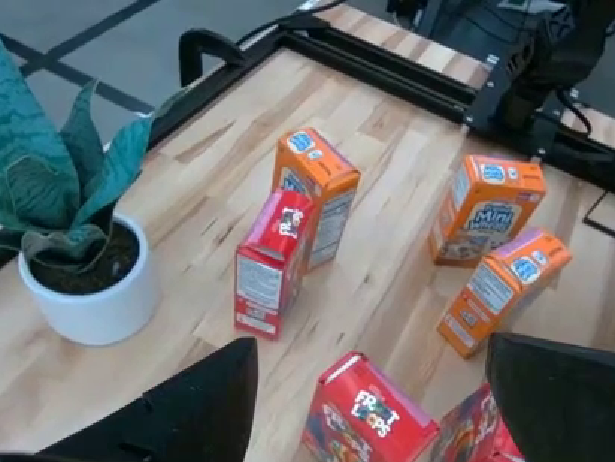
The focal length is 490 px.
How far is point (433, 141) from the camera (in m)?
0.671
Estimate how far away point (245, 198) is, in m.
0.553
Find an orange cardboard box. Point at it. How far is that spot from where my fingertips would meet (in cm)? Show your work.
Where the fingertips would meet: at (371, 358), depth ≈ 11.0 cm
Orange cardboard box: at (314, 172), depth ≈ 42.0 cm
Ahead = object depth − fingertip depth = 42.0 − 11.0 = 31.0 cm
Right of the fingertips ≈ -2.1 cm
Down from the fingertips ≈ -10.6 cm
Straight-line distance = √(ahead² + right² + down²) = √(31.0² + (-2.1)² + (-10.6)²) = 32.8 cm
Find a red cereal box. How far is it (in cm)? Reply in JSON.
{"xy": [370, 431], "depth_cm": 29.8}
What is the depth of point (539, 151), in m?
0.660
